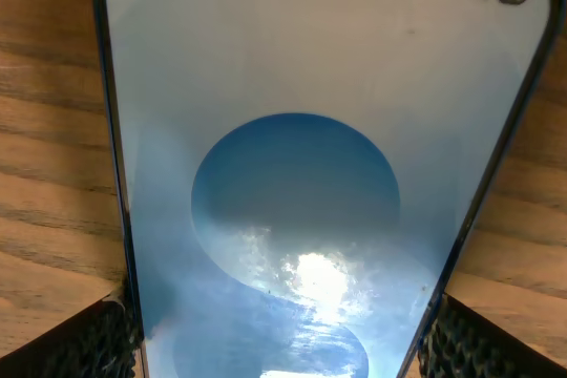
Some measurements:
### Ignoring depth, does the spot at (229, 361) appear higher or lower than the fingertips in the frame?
lower

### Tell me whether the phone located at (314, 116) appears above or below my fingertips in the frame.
above

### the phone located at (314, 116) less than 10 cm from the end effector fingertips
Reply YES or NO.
YES

